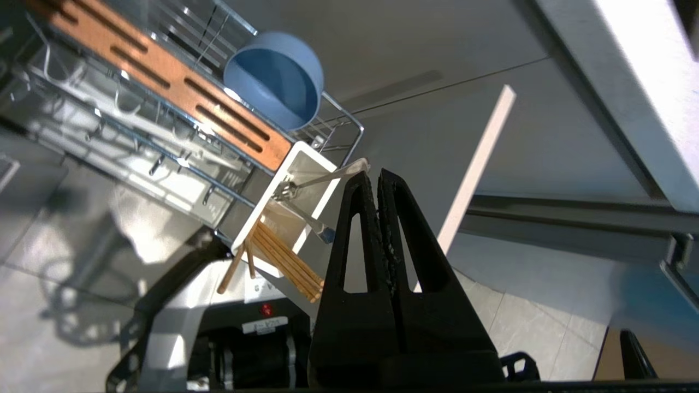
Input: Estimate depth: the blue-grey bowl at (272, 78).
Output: approx. 441 mm
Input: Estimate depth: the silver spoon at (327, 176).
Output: approx. 451 mm
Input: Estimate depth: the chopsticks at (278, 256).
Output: approx. 438 mm
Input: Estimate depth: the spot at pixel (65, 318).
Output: approx. 812 mm
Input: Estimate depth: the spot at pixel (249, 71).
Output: approx. 437 mm
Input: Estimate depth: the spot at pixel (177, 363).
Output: approx. 696 mm
